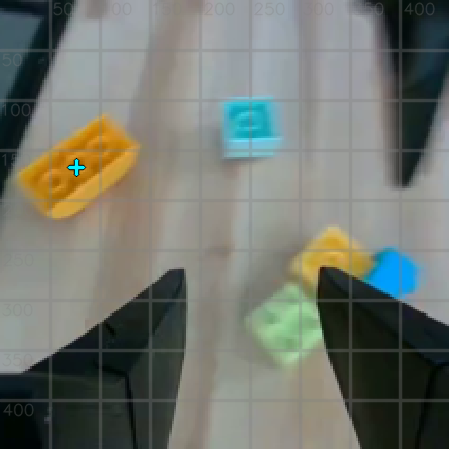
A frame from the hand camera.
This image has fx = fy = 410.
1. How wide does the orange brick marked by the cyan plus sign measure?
3.6 cm.
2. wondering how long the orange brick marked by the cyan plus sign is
6.5 cm.
